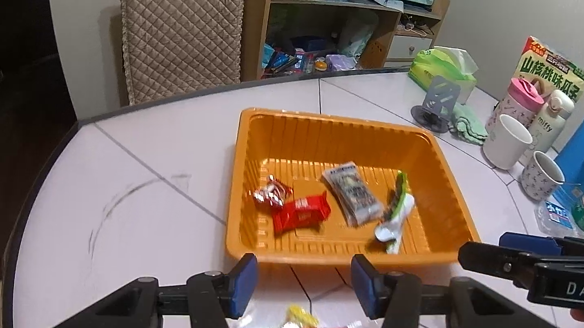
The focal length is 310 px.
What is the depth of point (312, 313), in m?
0.29
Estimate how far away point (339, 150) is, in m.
0.43
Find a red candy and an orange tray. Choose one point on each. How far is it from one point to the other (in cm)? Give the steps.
Red candy: pixel (305, 212), depth ≈ 33.7 cm
Orange tray: pixel (289, 145), depth ≈ 41.3 cm
Offset across the image ≈ 8.7 cm
Depth offset = 41.3 - 33.7 = 7.6 cm
Distance = √(offset across the image² + depth offset²) = √(8.7² + 7.6²) = 11.6 cm
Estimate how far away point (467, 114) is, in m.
0.58
